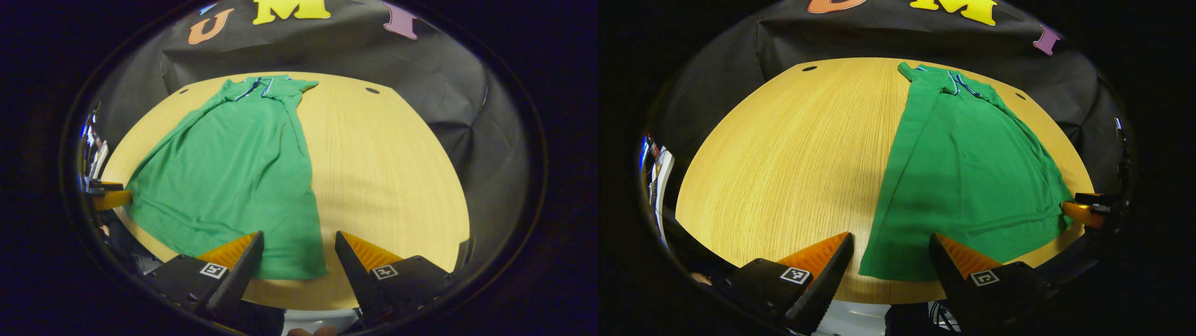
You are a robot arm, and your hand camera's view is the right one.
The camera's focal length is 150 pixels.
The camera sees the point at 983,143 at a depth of 0.191 m.
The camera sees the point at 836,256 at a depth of 0.076 m.
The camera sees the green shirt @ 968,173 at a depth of 0.164 m.
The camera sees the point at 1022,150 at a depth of 0.187 m.
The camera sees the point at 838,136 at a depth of 0.180 m.
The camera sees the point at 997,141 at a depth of 0.195 m.
